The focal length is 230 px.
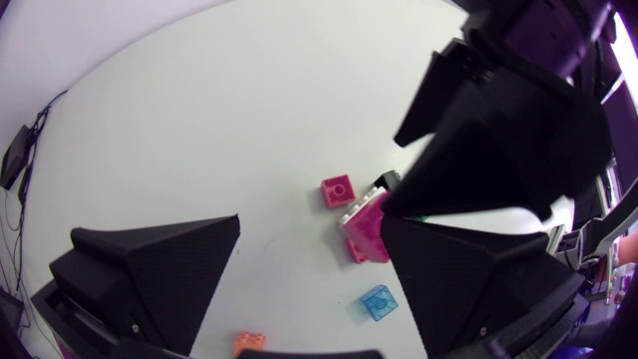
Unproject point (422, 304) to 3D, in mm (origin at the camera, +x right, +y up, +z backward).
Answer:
(42, -52, -63)

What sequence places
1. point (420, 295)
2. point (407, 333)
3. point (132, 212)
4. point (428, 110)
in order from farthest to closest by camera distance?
point (132, 212), point (407, 333), point (428, 110), point (420, 295)

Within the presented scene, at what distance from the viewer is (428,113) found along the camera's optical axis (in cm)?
14.9

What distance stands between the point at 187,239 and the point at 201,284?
0.022 metres

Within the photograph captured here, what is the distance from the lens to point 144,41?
0.389 meters

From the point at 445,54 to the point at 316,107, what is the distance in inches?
8.56

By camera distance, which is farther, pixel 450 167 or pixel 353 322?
pixel 353 322

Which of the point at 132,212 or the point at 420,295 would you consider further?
the point at 132,212

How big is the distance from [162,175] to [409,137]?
0.988 ft

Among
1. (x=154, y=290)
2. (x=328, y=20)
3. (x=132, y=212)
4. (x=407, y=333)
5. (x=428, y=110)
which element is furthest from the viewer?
(x=328, y=20)

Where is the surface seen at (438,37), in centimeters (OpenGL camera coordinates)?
(33.5, 32.2, -45.0)

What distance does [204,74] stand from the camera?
342 millimetres

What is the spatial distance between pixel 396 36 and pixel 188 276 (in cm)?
53.5

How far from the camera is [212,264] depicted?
80 mm

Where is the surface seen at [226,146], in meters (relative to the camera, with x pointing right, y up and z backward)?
(-0.110, 0.022, -0.291)

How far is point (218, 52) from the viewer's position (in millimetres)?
366

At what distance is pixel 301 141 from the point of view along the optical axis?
30.0cm

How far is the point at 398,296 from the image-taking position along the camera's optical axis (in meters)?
0.226

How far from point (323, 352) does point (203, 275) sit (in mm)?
224

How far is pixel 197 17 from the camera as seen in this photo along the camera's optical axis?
0.422m

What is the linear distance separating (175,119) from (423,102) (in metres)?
0.329

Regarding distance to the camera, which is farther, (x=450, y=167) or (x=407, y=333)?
(x=407, y=333)

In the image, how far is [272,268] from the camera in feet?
0.771
